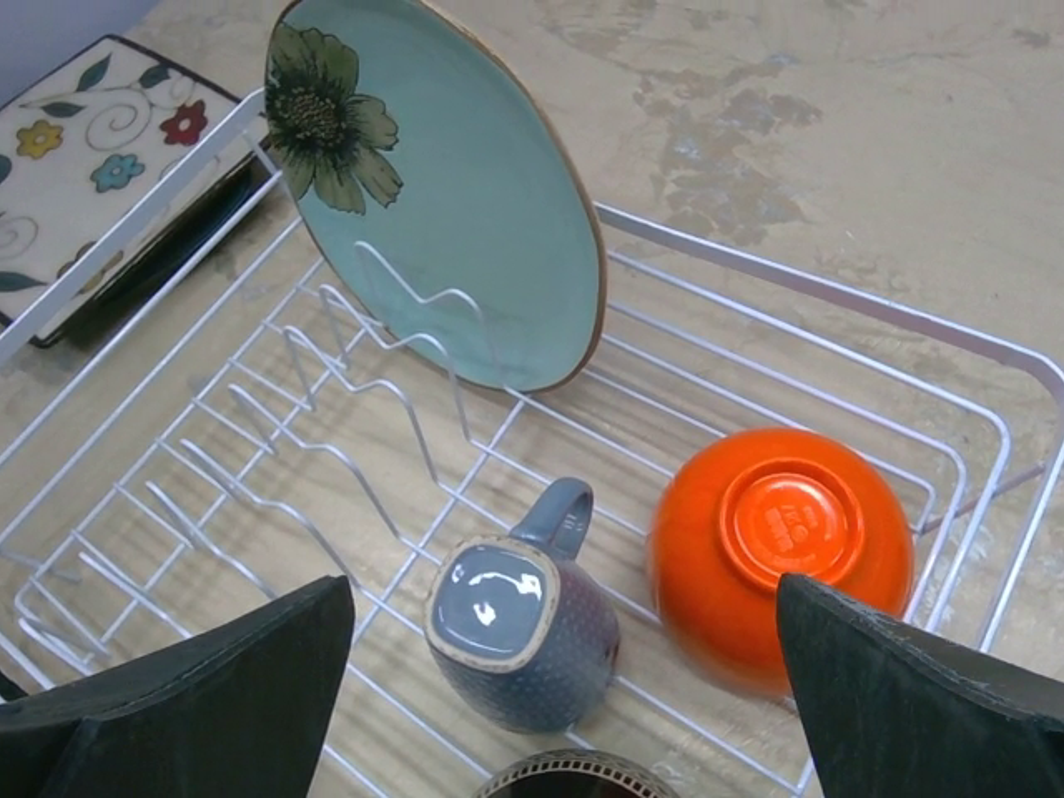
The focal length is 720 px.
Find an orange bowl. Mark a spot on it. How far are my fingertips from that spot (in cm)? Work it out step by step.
Where the fingertips would meet: at (560, 586), depth: about 14.6 cm
Orange bowl: at (777, 507), depth: about 26.5 cm
Forward = object depth - fingertip depth = 26.5 - 14.6 = 11.9 cm
Right of the fingertips: about 7.8 cm
Down from the fingertips: about 0.1 cm
Total distance = sqrt(forward^2 + right^2 + down^2) = sqrt(11.9^2 + 7.8^2 + 0.1^2) = 14.2 cm
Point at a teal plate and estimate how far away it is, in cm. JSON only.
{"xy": [419, 153], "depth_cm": 32.0}
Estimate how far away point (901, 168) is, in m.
0.43
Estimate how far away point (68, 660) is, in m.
0.36
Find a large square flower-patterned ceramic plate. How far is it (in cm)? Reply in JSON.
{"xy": [2, 211], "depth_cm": 49.7}
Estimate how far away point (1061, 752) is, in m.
0.06
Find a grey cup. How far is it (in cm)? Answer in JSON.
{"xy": [521, 619], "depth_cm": 22.8}
